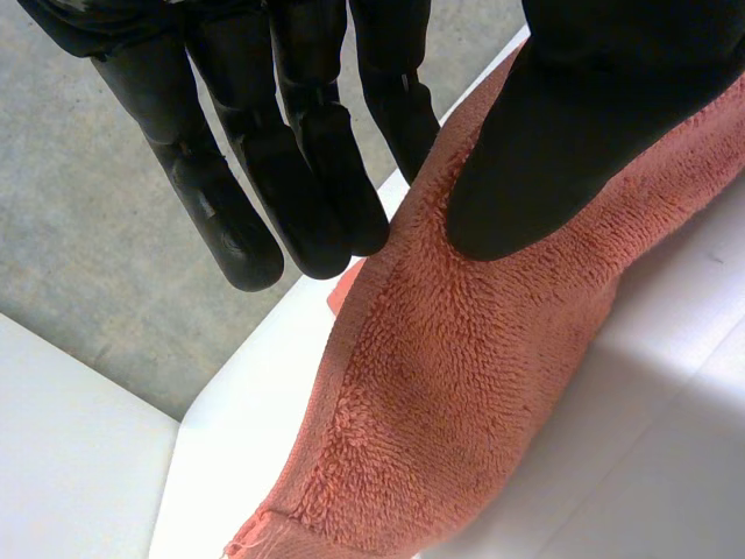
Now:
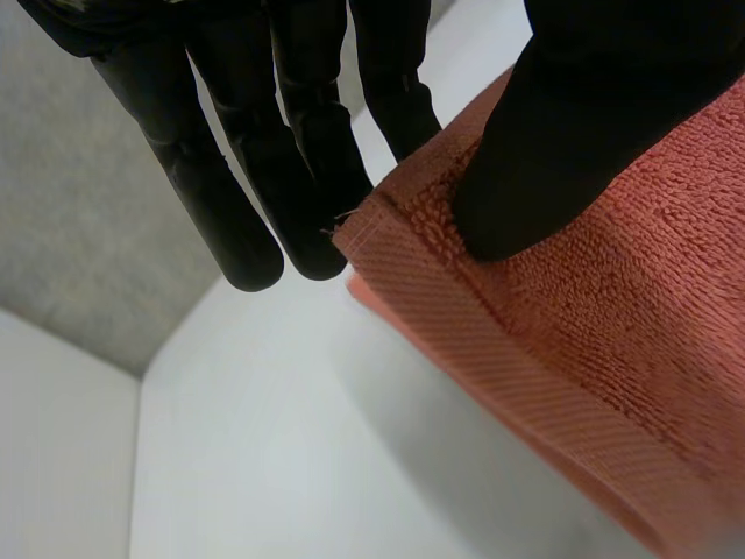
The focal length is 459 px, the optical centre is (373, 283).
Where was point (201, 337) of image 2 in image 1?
[235, 383]
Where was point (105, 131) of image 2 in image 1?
[159, 184]
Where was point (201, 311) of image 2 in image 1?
[240, 356]
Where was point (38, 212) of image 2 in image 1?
[97, 259]
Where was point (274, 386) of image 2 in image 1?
[288, 444]
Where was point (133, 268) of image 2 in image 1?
[178, 312]
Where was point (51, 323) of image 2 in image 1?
[102, 363]
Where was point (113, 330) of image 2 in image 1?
[157, 371]
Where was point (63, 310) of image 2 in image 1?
[113, 351]
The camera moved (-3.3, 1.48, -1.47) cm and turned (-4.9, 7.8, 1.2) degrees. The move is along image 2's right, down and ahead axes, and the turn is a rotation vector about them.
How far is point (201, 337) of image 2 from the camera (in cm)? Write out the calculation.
Same point in image 1: (235, 383)
Lens distortion: small
Without the rotation = (235, 383) rotated by (4.9, -7.8, -1.2) degrees = (168, 350)
Shift in x = 168 - 201 = -33 px
Pixels from centre = 168 - 373 = -205 px
Depth = (focal length × move right - pixels from centre × move ahead) / shift = (459 × (-3.3) - (-205) × (-1.47)) / (-33) = (-1514.7 - 301.35) / (-33) = -1816.05 / (-33) = 55.0 cm
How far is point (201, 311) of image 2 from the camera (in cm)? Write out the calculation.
Same point in image 1: (240, 356)
Lens distortion: small
Without the rotation = (240, 356) rotated by (4.9, -7.8, -1.2) degrees = (172, 322)
Shift in x = 172 - 201 = -29 px
Pixels from centre = 172 - 373 = -201 px
Depth = (focal length × move right - pixels from centre × move ahead) / shift = (459 × (-3.3) - (-201) × (-1.47)) / (-29) = (-1514.7 - 295.47) / (-29) = -1810.17 / (-29) = 62.4 cm
